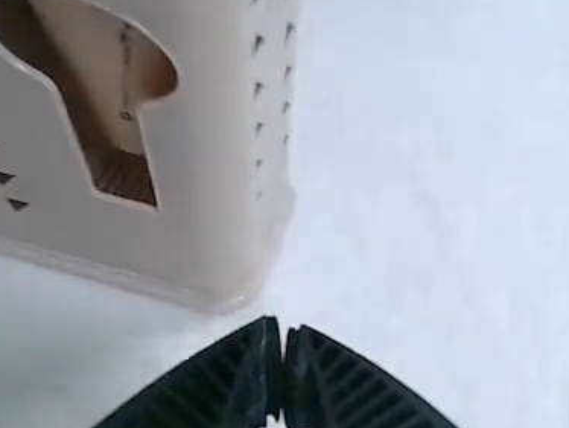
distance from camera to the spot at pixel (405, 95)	33 cm.
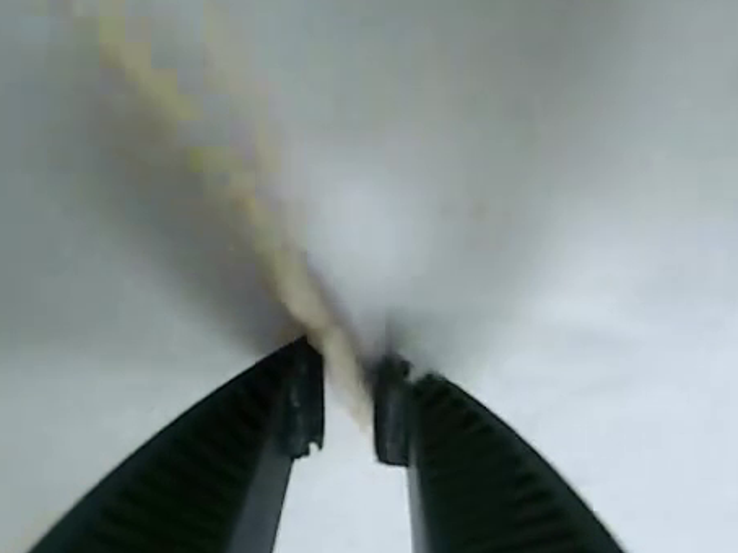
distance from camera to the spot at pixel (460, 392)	12 cm.
